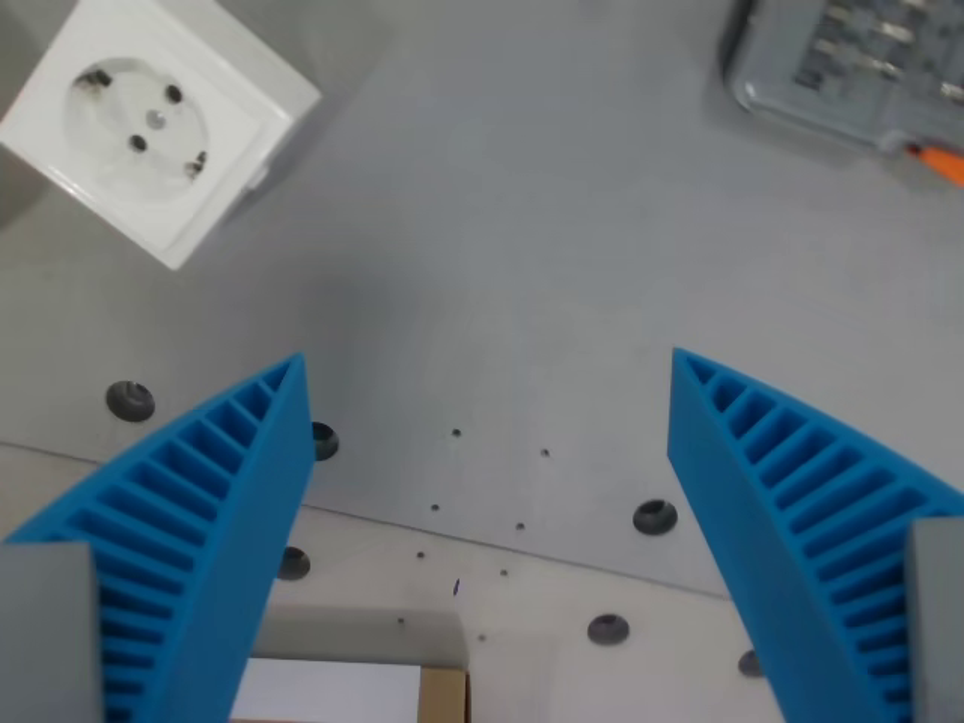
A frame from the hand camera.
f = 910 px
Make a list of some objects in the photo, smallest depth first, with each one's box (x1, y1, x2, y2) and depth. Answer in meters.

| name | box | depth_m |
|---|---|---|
| white power socket | [0, 0, 319, 268] | 0.269 |
| white cardboard box | [232, 658, 468, 723] | 0.382 |

